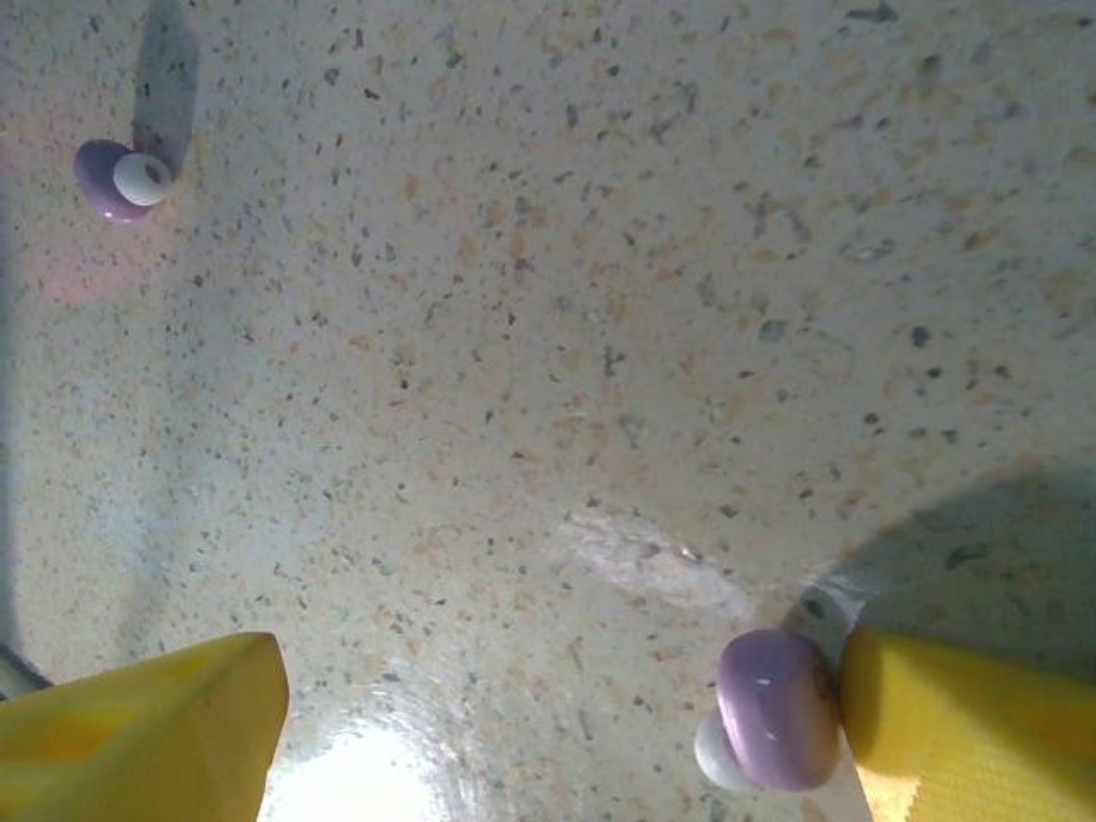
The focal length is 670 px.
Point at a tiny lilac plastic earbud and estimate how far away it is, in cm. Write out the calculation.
Location: (124, 180)
Edge pixels: (74, 165), (162, 199)
Apparent size = √((162 - 74)² + (199 - 165)²) = 94 px
Physical size ≈ 2.3 cm
Distance from the camera = focal length × physical size / apparent size = 670 × 2.3 / 94 = 16.4 cm
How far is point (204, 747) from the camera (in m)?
0.073
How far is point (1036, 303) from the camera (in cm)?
7.3
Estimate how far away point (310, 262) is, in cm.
14.3
